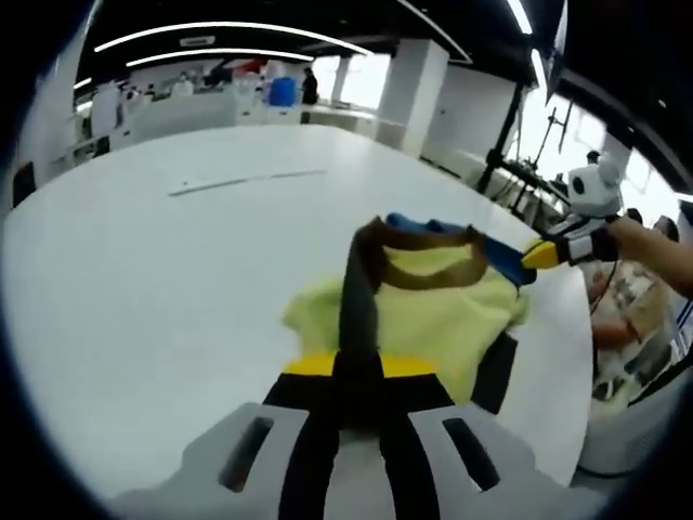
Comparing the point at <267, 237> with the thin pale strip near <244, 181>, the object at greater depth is the thin pale strip near <244, 181>.
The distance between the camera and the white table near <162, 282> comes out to fifteen centimetres.
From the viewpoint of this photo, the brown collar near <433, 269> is eighteen centimetres away.
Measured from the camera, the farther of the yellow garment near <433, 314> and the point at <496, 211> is the point at <496, 211>.
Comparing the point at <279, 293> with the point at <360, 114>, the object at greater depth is the point at <360, 114>.
